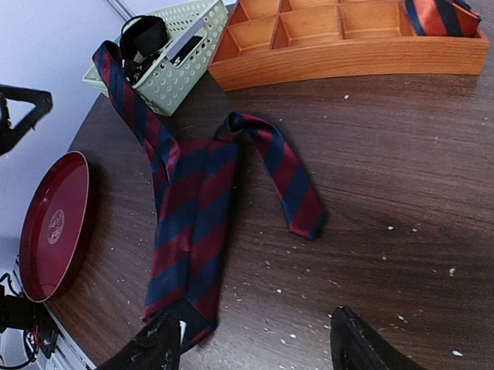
I need the distance from the fingertips to the striped fabric @ 193,171.
[a] 9.2 centimeters
[b] 37.5 centimeters
[c] 4.6 centimeters
[d] 18.6 centimeters
d
